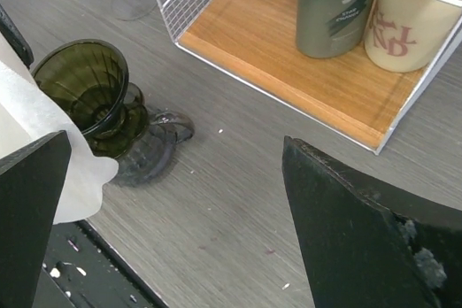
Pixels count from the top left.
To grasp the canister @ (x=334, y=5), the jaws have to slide right.
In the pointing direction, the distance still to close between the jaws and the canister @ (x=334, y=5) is 238 millimetres.
